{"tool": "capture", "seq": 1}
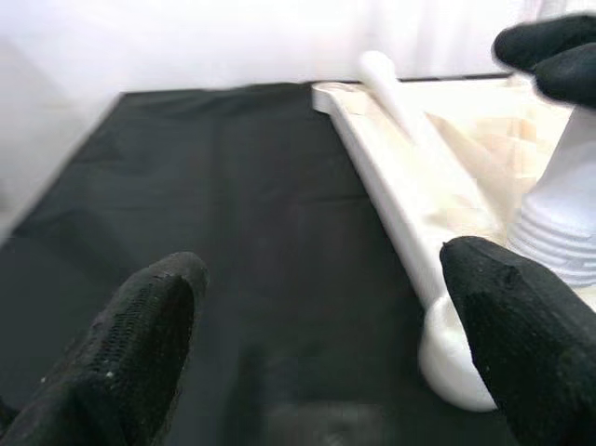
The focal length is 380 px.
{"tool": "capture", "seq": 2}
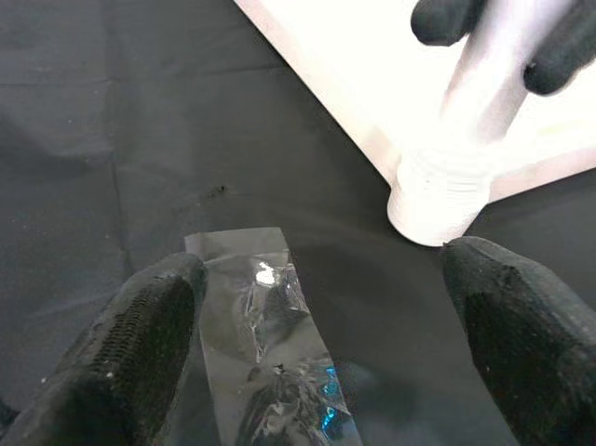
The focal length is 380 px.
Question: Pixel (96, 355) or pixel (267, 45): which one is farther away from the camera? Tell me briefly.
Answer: Given pixel (96, 355) and pixel (267, 45), the farther one from the lens is pixel (267, 45).

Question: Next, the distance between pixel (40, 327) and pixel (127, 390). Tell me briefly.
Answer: The distance separating pixel (40, 327) and pixel (127, 390) is roughly 18.6 cm.

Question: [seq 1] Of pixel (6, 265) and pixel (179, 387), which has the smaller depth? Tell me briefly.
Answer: Of pixel (6, 265) and pixel (179, 387), the camera is closer to pixel (179, 387).

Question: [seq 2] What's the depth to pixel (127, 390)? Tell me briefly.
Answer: From where the picture was taken, pixel (127, 390) is about 6.0 cm away.

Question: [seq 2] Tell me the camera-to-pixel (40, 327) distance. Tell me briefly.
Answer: Along the camera's viewing axis, pixel (40, 327) is 20.4 cm out.

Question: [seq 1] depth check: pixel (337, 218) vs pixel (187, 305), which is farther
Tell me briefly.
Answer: Between pixel (337, 218) and pixel (187, 305), the object deeper in the scene is pixel (337, 218).

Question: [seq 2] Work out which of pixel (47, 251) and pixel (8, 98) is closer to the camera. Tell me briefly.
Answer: Comparing pixel (47, 251) and pixel (8, 98), the smaller distance from the camera belongs to pixel (47, 251).

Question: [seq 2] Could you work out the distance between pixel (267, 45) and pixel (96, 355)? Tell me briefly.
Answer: A string stretched from pixel (267, 45) to pixel (96, 355) would measure 39.1 cm.

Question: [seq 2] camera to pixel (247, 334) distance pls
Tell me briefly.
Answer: From where the picture was taken, pixel (247, 334) is about 21.0 cm away.

